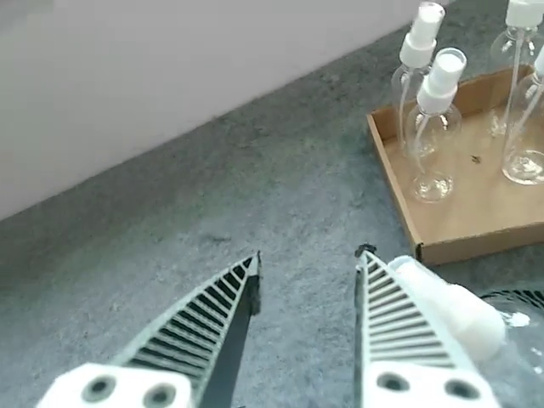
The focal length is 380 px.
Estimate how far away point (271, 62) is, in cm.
48.2
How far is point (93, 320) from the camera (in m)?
0.401
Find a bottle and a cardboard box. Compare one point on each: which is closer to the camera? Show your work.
Bottle: at (433, 122), depth ≈ 27.9 cm
Cardboard box: at (491, 214), depth ≈ 32.1 cm
Compare the depths: 27.9 < 32.1
Answer: bottle
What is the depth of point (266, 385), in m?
0.308
